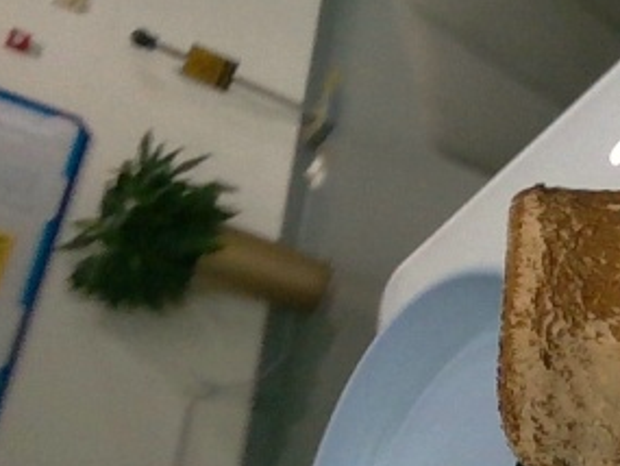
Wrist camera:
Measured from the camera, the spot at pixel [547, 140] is 0.831 m away.
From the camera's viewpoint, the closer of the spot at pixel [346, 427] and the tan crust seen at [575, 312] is the tan crust seen at [575, 312].
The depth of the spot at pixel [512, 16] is 1.004 m.
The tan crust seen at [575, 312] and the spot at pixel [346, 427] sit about 0.257 m from each other.
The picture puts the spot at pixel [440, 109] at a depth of 1.041 m.
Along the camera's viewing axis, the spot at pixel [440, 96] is 1.042 m out.
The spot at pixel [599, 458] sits 0.085 m from the camera.
